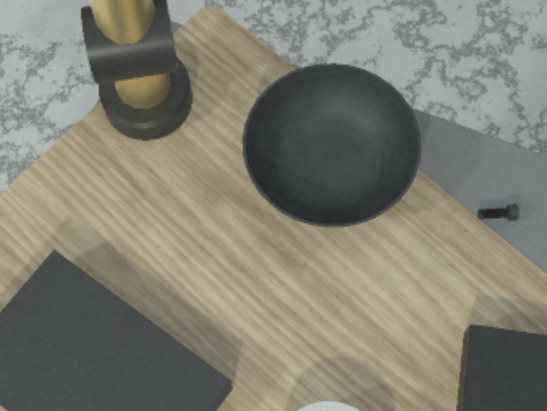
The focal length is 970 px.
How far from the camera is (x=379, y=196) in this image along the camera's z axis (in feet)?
2.97

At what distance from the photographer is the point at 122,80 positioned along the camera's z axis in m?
0.85

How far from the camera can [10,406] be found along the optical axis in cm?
81.5

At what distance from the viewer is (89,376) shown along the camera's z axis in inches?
32.43

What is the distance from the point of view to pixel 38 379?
82.3cm

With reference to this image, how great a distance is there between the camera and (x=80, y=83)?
1720mm

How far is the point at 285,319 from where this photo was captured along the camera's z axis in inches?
34.81
